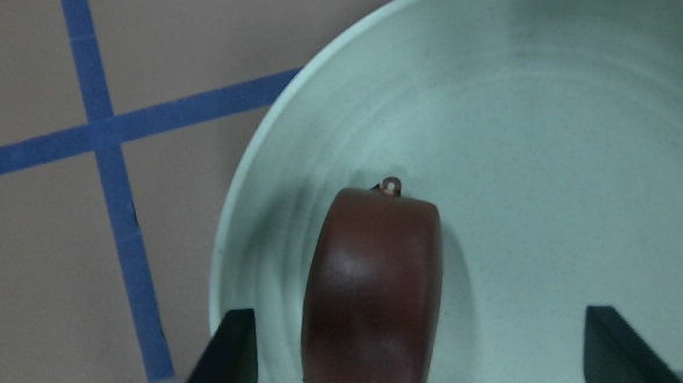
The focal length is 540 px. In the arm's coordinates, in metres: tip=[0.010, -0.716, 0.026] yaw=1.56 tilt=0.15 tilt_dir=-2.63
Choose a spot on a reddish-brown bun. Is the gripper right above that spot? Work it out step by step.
Reddish-brown bun: at (372, 294)
Going straight down, the gripper lands at: (416, 319)
Error right in the picture ≈ -0.012 m
Error up in the picture ≈ 0.013 m
Picture right, in the arm's axes = (cos(yaw), sin(yaw)) = (cos(1.56), sin(1.56)) = (0.011, 1.000)
Picture up, in the arm's axes = (-sin(yaw), cos(yaw)) = (-1.000, 0.011)
Move = error right × picture right + error up × picture up = -0.012 × (0.011, 1.000) + 0.013 × (-1.000, 0.011) = (-0.013, -0.012) m
Goal = tip + move = (0.010, -0.716) + (-0.013, -0.012) = (-0.003, -0.728) m
Distance to move = √((-0.013)² + (-0.012)²) = 0.018 m
Lined up (within 0.02 m)? 0.018 < 0.02, so yes
